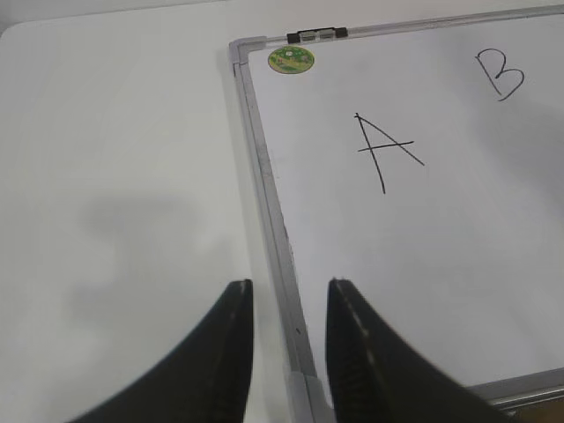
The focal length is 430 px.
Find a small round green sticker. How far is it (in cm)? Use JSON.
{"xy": [291, 59], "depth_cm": 51.8}
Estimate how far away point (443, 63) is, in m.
0.514
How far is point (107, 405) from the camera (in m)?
0.065
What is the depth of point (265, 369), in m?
0.309
